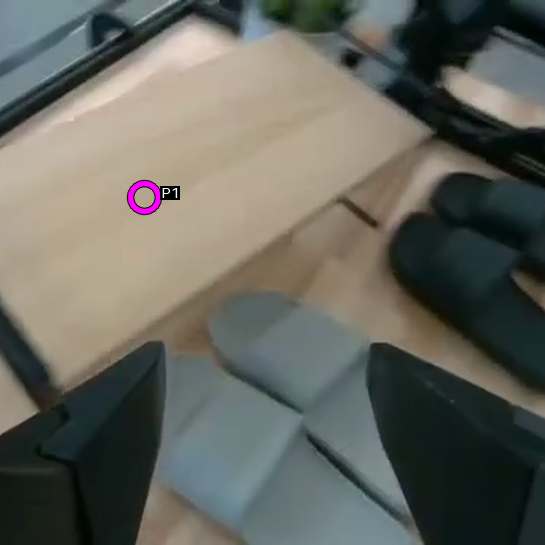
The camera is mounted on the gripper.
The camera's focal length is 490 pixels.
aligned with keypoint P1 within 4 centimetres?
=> no
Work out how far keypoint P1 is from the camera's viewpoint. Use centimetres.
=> 38.2
